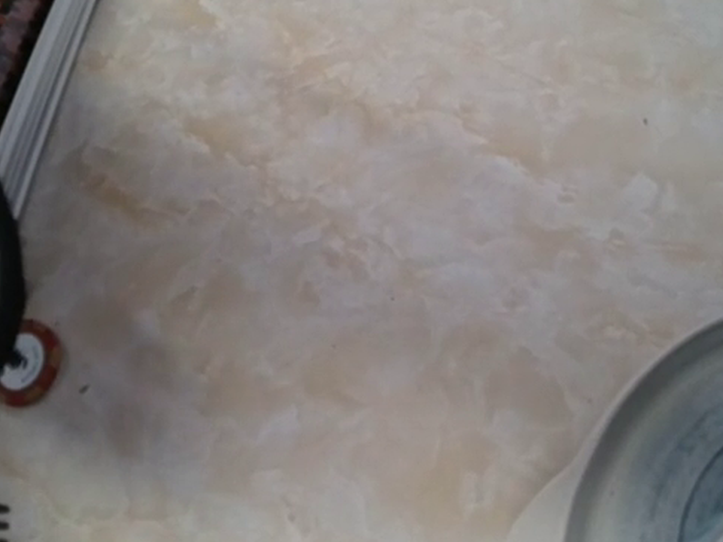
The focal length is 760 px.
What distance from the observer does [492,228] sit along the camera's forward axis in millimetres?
311

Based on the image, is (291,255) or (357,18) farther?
(357,18)

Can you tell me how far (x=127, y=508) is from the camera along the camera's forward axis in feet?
0.953

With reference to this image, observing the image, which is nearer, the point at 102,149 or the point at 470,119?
the point at 470,119

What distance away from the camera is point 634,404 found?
0.249m

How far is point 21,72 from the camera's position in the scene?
36.9cm

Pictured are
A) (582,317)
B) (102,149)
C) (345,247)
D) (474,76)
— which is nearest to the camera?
(582,317)

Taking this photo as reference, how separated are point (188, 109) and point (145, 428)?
0.159m

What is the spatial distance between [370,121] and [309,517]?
0.177m

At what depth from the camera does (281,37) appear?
37.9 cm

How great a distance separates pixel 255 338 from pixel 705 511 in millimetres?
184

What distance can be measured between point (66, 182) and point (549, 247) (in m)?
0.235

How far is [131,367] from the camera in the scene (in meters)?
0.316

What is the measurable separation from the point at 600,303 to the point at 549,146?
76mm

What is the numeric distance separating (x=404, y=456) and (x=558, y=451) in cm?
5.7

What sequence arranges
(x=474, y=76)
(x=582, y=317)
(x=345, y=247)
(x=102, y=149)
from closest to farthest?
(x=582, y=317)
(x=345, y=247)
(x=474, y=76)
(x=102, y=149)

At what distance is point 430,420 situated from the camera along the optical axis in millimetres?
283

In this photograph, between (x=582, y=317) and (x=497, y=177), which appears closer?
(x=582, y=317)

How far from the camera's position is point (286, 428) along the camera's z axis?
293 millimetres

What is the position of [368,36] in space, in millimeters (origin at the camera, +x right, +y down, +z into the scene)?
(3, -117, 368)

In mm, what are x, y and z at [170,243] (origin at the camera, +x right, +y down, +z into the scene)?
(-86, -12, 339)

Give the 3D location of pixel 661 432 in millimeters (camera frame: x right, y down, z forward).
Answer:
(104, 57, 251)

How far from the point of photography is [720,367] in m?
0.255
